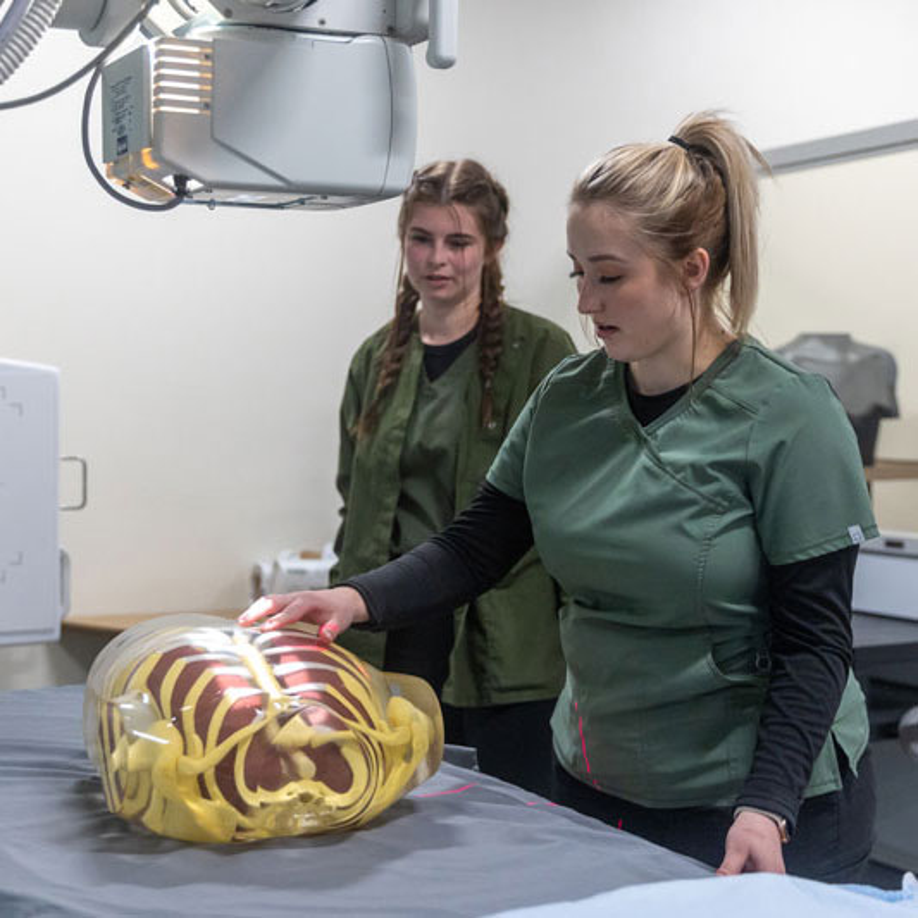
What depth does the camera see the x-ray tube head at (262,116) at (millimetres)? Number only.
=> 2375
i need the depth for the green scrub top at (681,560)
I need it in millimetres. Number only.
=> 2530
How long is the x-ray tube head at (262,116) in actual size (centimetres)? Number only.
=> 36.7
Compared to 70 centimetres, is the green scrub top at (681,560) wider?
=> No.
